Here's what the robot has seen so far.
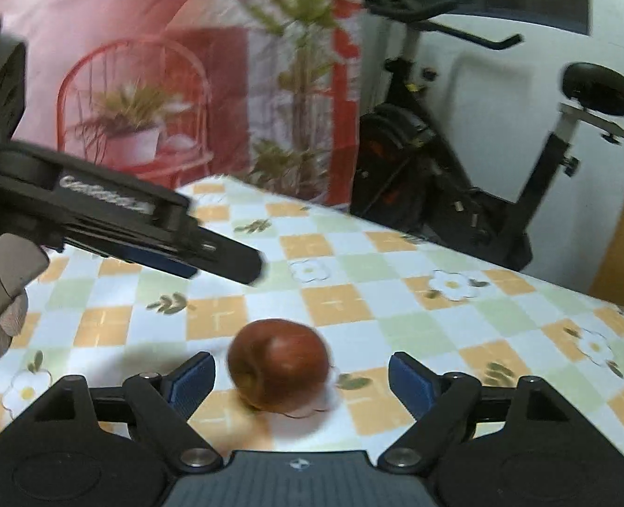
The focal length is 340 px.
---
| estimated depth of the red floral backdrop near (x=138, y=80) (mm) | 695 |
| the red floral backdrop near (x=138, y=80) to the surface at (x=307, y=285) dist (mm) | 706 |
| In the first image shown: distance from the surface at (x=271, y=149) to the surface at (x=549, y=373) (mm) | 914 |
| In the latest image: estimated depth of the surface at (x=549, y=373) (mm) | 239 |
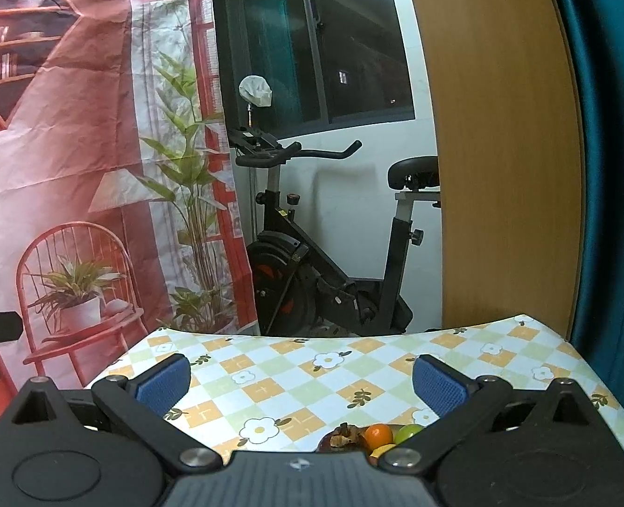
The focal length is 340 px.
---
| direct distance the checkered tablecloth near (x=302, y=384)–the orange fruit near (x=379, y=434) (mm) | 205 |
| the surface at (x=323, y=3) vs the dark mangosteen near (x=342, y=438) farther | surface at (x=323, y=3) |
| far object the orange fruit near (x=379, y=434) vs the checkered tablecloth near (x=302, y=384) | checkered tablecloth |
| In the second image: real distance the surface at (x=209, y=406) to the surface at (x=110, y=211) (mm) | 760 |
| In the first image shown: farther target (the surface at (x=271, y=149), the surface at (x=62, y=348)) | surface at (x=271, y=149) |
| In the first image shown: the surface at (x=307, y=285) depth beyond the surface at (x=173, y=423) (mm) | 276 |
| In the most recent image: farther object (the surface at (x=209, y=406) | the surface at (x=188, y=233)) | surface at (x=188, y=233) |
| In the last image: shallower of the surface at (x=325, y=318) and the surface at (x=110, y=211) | surface at (x=110, y=211) |
